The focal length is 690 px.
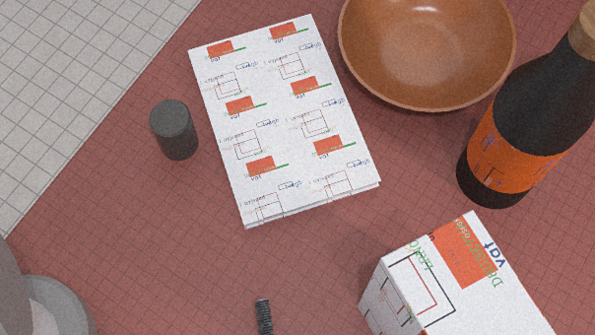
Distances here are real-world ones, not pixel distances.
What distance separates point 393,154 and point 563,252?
0.504 feet

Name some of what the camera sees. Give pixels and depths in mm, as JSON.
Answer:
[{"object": "box", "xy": [456, 312], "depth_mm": 388}, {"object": "bowl", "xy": [427, 35], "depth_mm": 628}, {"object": "book", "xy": [282, 121], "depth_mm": 585}]

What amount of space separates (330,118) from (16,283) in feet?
0.949

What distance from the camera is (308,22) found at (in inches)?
24.46

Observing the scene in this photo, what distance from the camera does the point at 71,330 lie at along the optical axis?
19.72 inches

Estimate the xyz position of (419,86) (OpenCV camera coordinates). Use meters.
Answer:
(0.106, -0.071, 0.609)

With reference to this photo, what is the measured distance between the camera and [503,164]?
1.621ft

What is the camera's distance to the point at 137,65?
1636 mm

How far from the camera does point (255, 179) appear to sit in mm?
566

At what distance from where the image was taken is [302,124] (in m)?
0.585

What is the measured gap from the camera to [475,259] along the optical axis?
1.307ft

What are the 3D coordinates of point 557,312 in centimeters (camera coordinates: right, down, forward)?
(19.8, 11.1, 54.4)

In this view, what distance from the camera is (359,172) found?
569mm

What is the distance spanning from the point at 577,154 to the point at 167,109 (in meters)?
0.342
